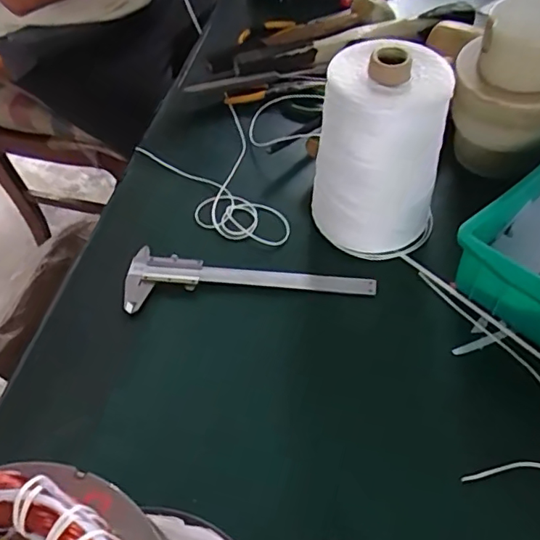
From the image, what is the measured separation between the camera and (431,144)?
408 mm

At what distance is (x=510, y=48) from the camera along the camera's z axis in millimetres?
444

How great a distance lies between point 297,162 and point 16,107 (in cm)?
80.4

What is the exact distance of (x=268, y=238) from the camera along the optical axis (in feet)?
1.708

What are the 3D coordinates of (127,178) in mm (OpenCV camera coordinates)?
(-163, -104, 610)

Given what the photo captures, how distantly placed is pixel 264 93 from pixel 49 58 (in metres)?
0.576

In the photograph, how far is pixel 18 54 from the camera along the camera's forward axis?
40.32 inches

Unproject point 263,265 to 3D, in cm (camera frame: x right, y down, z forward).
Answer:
(-0.6, -0.4, 50.2)

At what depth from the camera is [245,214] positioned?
0.544m

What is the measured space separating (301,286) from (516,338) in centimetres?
18.3

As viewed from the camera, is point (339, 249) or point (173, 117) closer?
point (339, 249)

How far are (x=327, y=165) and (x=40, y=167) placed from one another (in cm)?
153.3

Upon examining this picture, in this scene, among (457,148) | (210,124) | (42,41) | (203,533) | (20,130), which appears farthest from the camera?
(20,130)

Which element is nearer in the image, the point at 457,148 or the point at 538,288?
the point at 538,288

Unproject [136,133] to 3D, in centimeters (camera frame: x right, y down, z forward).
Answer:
(-25.4, -25.9, 101.3)

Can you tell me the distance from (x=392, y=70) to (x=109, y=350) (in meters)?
0.360

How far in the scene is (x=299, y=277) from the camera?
0.488m

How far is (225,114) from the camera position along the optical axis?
66.2 centimetres

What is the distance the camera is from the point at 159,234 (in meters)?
0.547

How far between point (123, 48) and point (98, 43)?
46mm

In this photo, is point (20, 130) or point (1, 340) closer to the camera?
point (1, 340)

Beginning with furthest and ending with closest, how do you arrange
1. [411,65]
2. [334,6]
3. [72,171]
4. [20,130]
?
[72,171] → [20,130] → [334,6] → [411,65]

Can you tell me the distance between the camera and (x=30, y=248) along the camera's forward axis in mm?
1542
